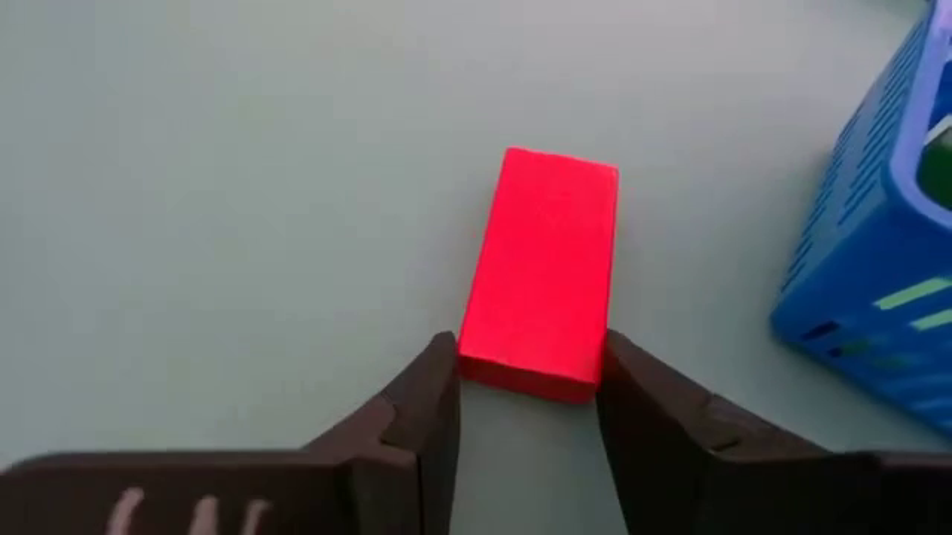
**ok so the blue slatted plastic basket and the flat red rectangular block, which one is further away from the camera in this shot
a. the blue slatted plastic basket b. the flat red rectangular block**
b. the flat red rectangular block

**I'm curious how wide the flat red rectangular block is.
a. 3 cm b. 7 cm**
a. 3 cm

